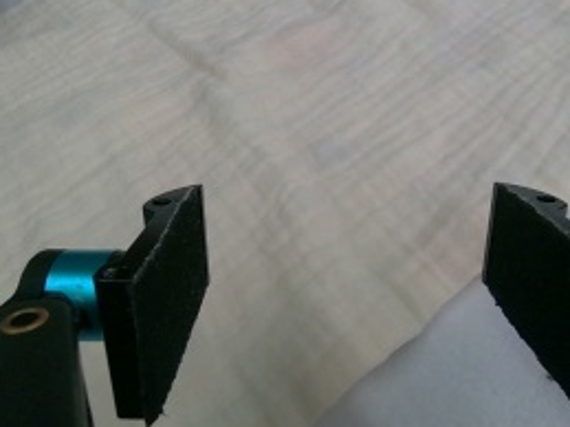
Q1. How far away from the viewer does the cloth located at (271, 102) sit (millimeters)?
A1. I'd estimate 206 mm.

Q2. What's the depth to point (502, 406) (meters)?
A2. Approximately 0.126 m.

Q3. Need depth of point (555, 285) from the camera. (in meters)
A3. Roughly 0.079 m from the viewpoint.

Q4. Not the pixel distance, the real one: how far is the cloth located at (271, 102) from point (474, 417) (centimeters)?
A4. About 14.1 cm.

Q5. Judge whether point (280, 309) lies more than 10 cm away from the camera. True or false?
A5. true

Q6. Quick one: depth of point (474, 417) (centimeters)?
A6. 12.6 cm.

